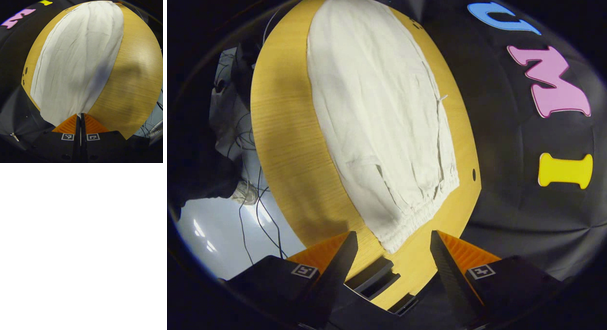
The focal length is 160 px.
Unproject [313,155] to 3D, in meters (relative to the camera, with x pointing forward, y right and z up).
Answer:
(0.125, -0.064, 0.010)

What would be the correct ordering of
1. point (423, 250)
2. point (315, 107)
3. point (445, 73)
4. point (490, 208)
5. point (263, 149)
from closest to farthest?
point (263, 149) → point (315, 107) → point (423, 250) → point (445, 73) → point (490, 208)

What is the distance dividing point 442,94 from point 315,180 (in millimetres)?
478

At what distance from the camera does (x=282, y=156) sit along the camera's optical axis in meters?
0.103

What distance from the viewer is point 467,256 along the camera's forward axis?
78 millimetres

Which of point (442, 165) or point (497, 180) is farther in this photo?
point (497, 180)

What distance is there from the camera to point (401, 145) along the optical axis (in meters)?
0.212

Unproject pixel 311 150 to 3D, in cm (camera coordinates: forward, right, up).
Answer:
(12.4, -6.6, 1.4)

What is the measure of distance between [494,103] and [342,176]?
29.40 inches

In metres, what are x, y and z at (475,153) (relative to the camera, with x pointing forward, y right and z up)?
(0.680, 0.435, 0.067)

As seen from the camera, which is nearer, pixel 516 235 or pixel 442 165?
pixel 442 165

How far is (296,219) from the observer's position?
0.341ft

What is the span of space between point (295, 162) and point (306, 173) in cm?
1.3

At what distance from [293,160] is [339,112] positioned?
0.225 feet

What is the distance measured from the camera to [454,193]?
0.386 meters

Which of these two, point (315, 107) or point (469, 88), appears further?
point (469, 88)

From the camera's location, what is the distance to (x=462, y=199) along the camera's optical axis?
17.32 inches

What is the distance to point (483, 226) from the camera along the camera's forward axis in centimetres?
72.1

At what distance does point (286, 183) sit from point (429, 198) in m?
0.216

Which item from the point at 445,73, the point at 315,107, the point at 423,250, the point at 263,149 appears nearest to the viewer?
the point at 263,149

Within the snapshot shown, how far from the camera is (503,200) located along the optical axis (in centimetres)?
64.5

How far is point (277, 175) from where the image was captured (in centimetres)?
9.9

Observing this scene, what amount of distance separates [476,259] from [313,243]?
12.8 centimetres
